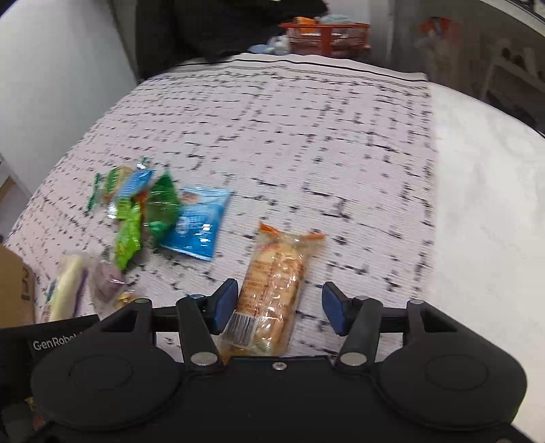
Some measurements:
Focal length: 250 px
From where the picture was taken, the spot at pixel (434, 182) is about 20.3 cm away.
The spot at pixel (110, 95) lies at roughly 109.5 cm from the camera.
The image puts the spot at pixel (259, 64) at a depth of 39.6 cm.
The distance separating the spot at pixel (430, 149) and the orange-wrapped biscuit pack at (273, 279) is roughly 21.5 cm.
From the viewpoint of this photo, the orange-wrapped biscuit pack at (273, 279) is 13.5 cm away.
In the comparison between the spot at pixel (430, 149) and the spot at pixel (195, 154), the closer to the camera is the spot at pixel (430, 149).
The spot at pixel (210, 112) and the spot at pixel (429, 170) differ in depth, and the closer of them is the spot at pixel (429, 170).
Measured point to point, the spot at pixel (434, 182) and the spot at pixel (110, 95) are 160.6 cm apart.
